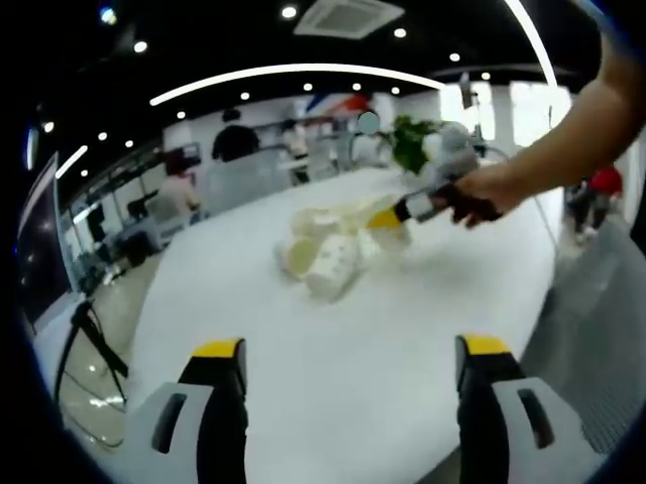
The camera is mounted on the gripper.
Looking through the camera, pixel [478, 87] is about 352 cm away.
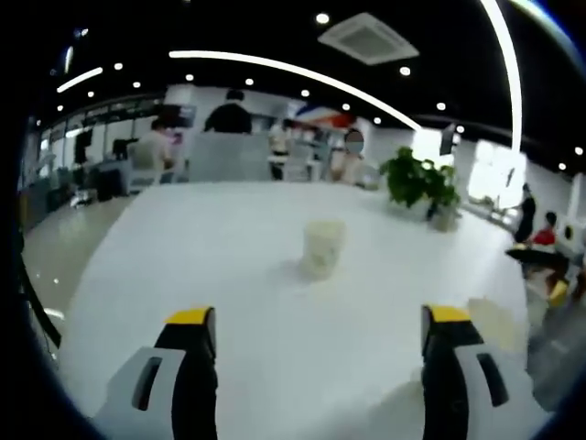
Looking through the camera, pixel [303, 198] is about 81 cm away.
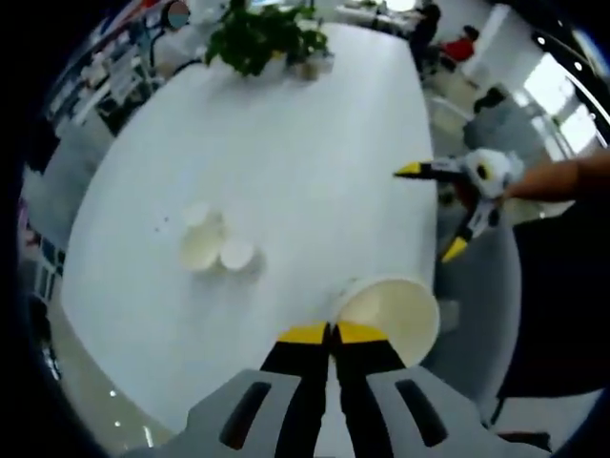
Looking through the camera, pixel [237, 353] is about 29 cm away.
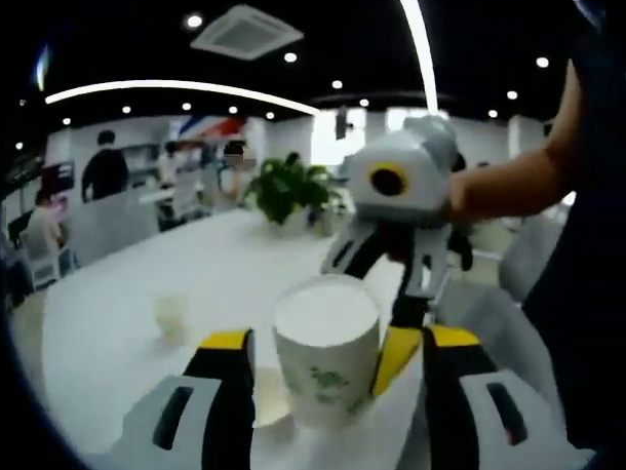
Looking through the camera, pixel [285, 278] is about 58 cm away.
